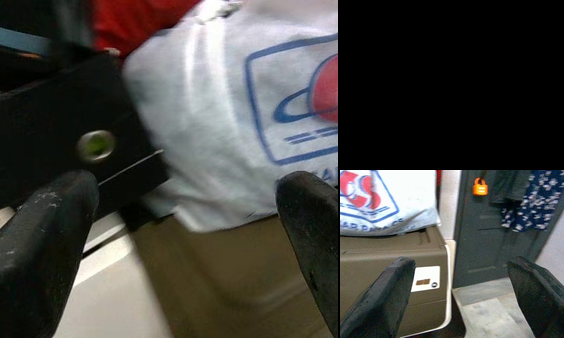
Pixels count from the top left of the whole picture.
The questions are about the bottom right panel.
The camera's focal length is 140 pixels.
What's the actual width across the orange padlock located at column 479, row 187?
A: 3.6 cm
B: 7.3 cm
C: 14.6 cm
B: 7.3 cm
